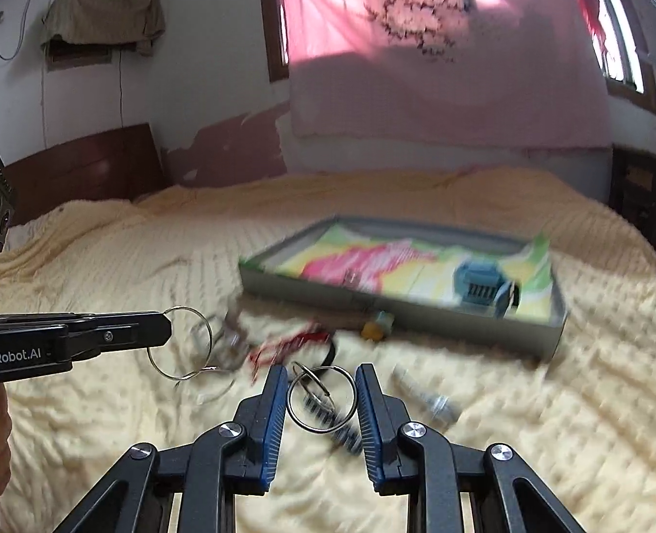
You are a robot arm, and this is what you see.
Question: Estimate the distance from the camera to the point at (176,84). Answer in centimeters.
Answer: 132.5 centimetres, roughly.

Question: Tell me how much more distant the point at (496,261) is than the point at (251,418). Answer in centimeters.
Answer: Approximately 29.6 centimetres.

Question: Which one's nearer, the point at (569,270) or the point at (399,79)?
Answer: That would be the point at (569,270).

